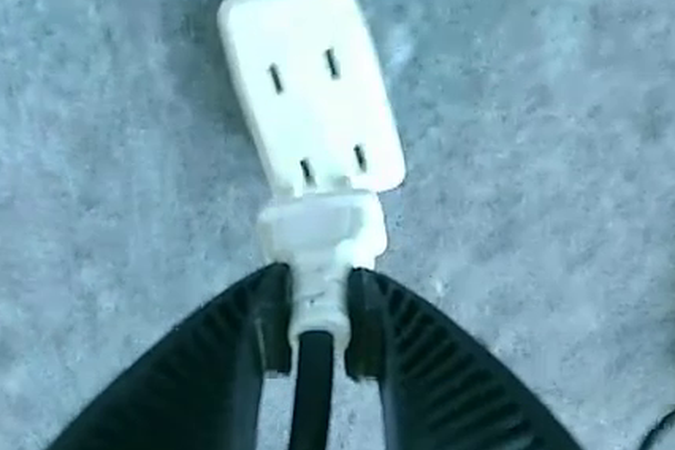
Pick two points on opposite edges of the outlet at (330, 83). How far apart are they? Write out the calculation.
True size ≈ 3.0 cm
Edges: (243, 107), (380, 70)
Apparent size = √((380 − 243)² + (107 − 70)²) = 142 px
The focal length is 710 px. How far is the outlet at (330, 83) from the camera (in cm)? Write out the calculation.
Distance from the camera = focal length × true size / apparent size = 710 × 3.0 / 142 = 15.0 cm
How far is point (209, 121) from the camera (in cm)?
16.6
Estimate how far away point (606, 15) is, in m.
0.164
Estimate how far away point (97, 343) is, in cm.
18.4
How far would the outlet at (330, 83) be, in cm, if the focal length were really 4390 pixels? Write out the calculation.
Distance from the camera = focal length × true size / apparent size = 4390 × 3.0 / 142 = 92.7 cm
